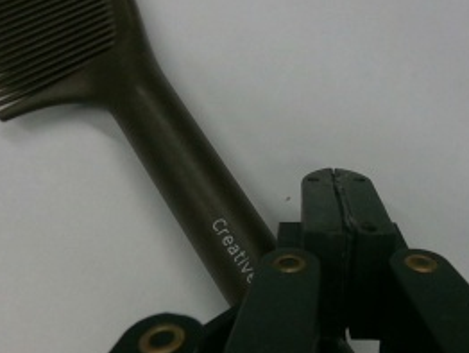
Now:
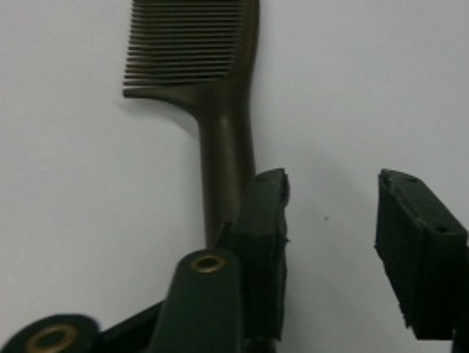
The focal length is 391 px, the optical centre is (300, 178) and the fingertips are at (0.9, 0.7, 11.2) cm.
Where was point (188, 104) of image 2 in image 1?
[85, 95]
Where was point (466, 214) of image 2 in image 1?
[464, 176]
